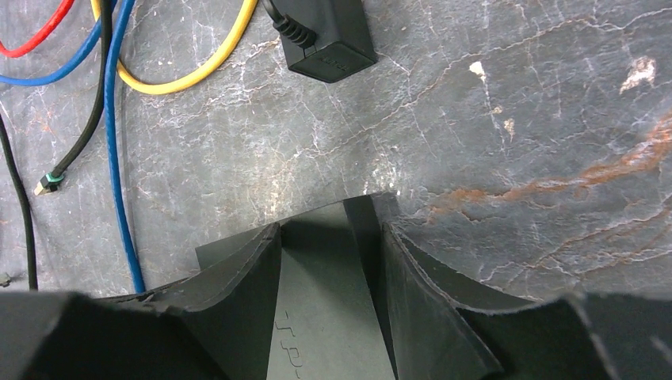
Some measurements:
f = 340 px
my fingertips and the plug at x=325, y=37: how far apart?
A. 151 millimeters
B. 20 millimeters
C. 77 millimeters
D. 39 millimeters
C.
